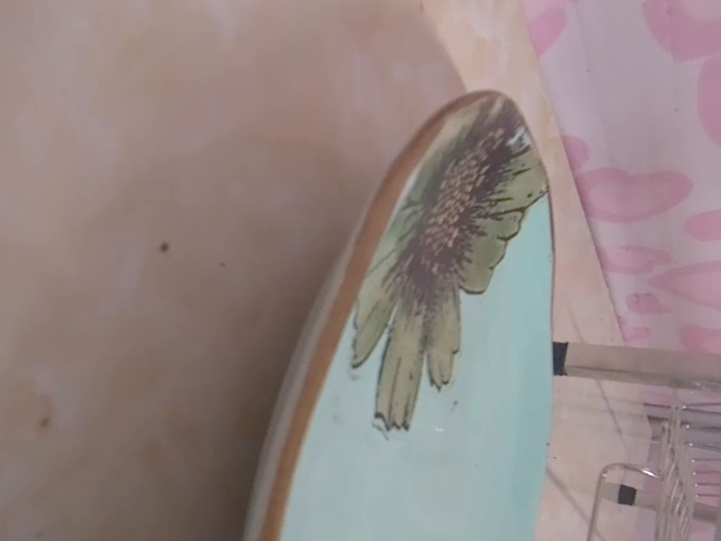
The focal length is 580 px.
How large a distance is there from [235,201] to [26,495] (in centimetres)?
6.5

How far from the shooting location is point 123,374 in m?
0.094

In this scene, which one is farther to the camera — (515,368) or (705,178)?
(705,178)

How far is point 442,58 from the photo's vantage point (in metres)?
0.198

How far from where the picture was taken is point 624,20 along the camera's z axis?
302 mm

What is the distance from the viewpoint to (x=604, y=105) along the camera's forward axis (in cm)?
34.8

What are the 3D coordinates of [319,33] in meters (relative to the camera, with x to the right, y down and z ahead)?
(-0.011, -0.049, 0.142)

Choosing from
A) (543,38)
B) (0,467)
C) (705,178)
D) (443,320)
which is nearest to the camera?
(0,467)

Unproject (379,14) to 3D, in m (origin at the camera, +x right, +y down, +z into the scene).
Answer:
(0.003, -0.060, 0.165)

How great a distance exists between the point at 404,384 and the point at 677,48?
0.761ft

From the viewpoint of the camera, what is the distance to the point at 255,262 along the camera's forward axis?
12.3cm

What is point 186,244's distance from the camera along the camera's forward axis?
10.7cm

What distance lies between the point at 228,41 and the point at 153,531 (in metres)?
0.089

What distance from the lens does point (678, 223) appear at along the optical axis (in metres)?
0.423

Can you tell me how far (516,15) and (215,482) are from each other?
0.674ft

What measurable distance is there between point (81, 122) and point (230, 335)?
0.048 metres

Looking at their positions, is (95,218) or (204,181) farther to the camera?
(204,181)

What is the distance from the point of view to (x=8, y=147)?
0.254 feet

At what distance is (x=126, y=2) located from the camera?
9.5 cm

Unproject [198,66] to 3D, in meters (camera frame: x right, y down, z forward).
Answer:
(-0.031, -0.035, 0.110)

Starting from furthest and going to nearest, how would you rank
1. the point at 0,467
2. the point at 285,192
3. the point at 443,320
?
the point at 443,320 → the point at 285,192 → the point at 0,467

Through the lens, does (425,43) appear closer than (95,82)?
No
